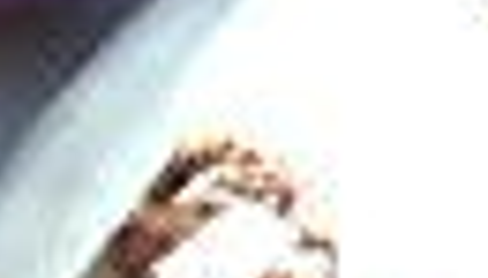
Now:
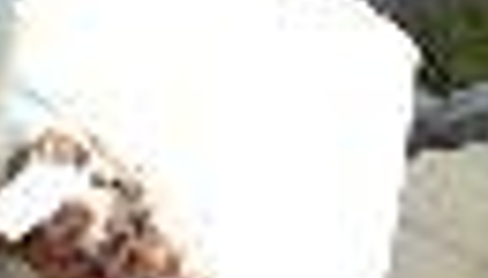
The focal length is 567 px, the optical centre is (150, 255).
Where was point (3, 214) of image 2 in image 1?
[181, 274]
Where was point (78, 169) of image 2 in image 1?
[280, 221]
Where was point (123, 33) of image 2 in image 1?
[304, 18]
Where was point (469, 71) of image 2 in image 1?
out of view
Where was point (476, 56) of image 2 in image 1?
out of view
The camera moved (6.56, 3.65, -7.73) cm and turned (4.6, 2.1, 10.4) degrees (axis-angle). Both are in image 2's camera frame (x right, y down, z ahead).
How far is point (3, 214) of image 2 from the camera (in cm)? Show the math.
Match in image 1: (181, 274)
Lens distortion: small
Without the rotation = (181, 274) rotated by (-4.6, -2.1, -10.4) degrees = (167, 315)
Parallax in x = 167 − 3 = 164 px
Pixels from centre = 167 − 150 = 17 px
Depth = (focal length × move right − pixels from centre × move ahead) ÷ parallax = (567 × 6.56 − 17 × (-7.73)) ÷ 164 = (3719.52 − (-131.41)) ÷ 164 = 3850.93 ÷ 164 = 23.5 cm
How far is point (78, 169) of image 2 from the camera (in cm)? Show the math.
Match in image 1: (280, 221)
Lens distortion: small
Without the rotation = (280, 221) rotated by (-4.6, -2.1, -10.4) degrees = (254, 246)
Parallax in x = 254 − 78 = 176 px
Pixels from centre = 254 − 150 = 104 px
Depth = (focal length × move right − pixels from centre × move ahead) ÷ parallax = (567 × 6.56 − 104 × (-7.73)) ÷ 176 = (3719.52 − (-803.92)) ÷ 176 = 4523.44 ÷ 176 = 25.7 cm
